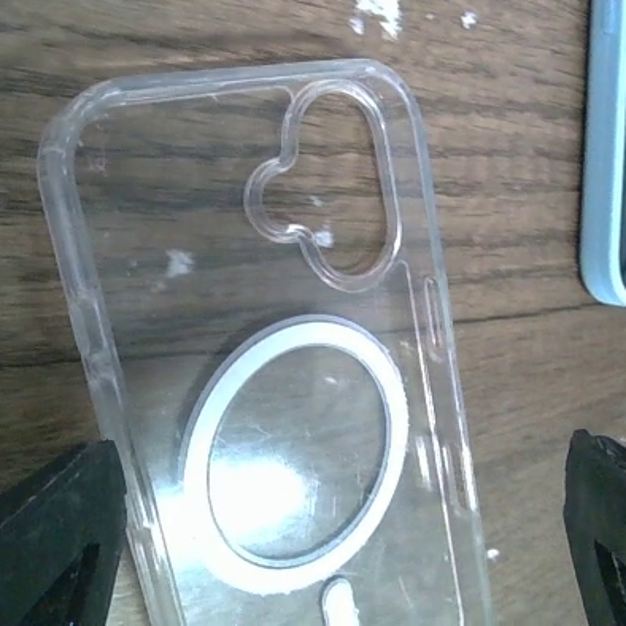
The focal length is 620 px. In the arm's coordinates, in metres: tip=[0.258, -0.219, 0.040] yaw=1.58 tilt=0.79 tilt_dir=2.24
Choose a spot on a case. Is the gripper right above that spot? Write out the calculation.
Case: pixel (255, 340)
Spot straight below the gripper: (241, 432)
Offset right in the picture ≈ 0.003 m
Offset up in the picture ≈ 0.017 m
Picture right, in the arm's axes = (cos(yaw), sin(yaw)) = (cos(1.58), sin(1.58)) = (-0.009, 1.000)
Picture up, in the arm's axes = (-sin(yaw), cos(yaw)) = (-1.000, -0.009)
Move = offset right * picture right + offset up * picture up = 0.003 * (-0.009, 1.000) + 0.017 * (-1.000, -0.009) = (-0.017, 0.003) m
Target = tip + move = (0.258, -0.219) + (-0.017, 0.003) = (0.241, -0.216) m
Length of the move = sqrt((-0.017)^2 + 0.003^2) = 0.017 m
Lined up (within 0.02 m)? 0.017 < 0.02, so yes
